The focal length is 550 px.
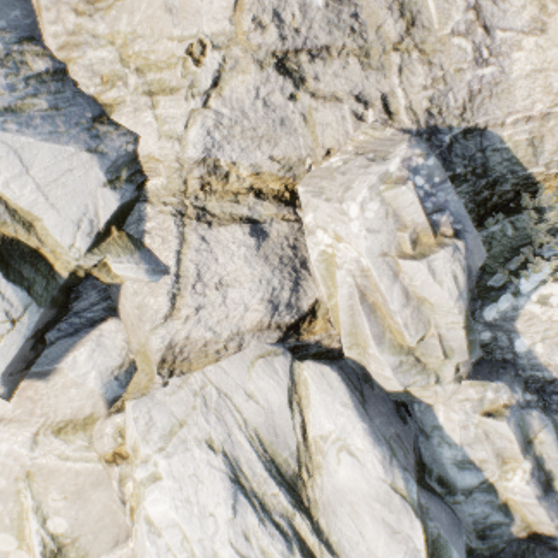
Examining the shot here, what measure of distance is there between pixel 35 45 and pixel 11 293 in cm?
434

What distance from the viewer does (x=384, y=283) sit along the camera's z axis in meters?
8.43

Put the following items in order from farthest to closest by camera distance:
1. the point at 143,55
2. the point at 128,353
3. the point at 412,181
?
1. the point at 128,353
2. the point at 143,55
3. the point at 412,181

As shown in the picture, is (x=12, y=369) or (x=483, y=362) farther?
(x=483, y=362)

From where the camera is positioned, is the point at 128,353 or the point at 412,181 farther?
the point at 128,353

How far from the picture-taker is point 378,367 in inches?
367

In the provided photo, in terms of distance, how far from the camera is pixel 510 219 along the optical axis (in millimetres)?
10040

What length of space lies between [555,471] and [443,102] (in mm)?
6667

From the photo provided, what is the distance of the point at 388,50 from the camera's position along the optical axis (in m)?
9.12

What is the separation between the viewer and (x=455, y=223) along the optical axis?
8708 mm

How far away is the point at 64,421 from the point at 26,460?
0.93 m

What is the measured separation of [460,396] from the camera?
383 inches

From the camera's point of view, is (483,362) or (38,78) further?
(483,362)

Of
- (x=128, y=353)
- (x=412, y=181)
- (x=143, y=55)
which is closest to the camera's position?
(x=412, y=181)

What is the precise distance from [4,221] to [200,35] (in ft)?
14.2

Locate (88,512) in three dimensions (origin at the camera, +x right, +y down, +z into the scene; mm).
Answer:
(-3347, 4016, 9933)

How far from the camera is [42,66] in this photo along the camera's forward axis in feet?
29.4

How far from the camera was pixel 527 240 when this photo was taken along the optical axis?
10105 millimetres

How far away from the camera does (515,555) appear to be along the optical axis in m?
10.0

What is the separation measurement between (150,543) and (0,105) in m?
7.29

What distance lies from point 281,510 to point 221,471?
3.73 feet

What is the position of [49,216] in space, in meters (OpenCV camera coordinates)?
(-3.64, -1.02, 8.50)

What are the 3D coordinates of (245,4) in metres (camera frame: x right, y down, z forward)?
(-0.56, -4.52, 8.61)
